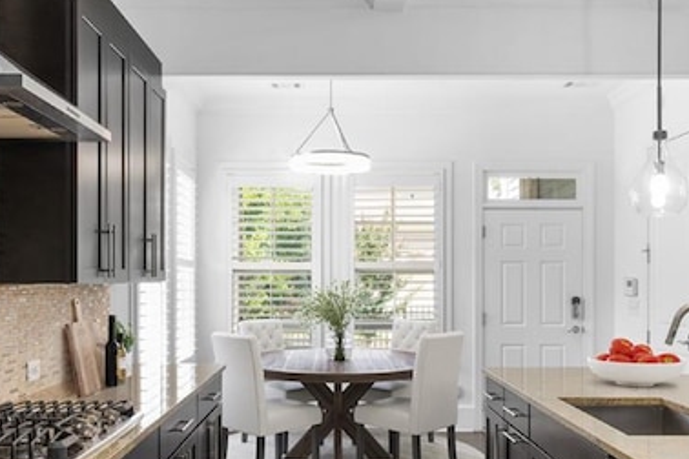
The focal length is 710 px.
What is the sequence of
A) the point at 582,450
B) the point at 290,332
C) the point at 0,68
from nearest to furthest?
the point at 0,68 < the point at 582,450 < the point at 290,332

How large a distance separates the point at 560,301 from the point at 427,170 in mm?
1658

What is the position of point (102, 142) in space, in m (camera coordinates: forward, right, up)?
(2.67, -0.90, 0.32)

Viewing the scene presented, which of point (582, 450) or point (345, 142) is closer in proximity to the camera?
point (582, 450)

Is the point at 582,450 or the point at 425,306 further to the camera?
the point at 425,306

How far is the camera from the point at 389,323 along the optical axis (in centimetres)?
625

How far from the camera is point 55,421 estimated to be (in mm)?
2098

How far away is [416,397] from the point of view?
4.45 metres

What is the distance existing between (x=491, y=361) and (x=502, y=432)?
3181 millimetres

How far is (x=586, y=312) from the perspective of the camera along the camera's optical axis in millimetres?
6330

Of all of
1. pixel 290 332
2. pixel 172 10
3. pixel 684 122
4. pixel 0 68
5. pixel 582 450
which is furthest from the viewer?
pixel 290 332

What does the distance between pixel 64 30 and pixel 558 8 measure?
2714mm

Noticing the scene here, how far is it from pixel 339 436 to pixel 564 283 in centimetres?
274

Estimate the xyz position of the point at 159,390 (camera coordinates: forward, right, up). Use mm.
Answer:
(2893, -764, -666)

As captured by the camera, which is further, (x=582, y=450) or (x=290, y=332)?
(x=290, y=332)

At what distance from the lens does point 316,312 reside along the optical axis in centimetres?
503

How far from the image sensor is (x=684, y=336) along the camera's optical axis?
4876 mm

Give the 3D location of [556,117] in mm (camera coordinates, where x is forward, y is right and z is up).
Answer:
(6435, 1866, 976)

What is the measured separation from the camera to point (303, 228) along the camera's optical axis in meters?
6.32

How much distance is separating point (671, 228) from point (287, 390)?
300 centimetres

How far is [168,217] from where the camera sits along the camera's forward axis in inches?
204

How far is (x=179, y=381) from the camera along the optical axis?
3139mm

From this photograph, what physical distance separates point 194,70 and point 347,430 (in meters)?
2.50
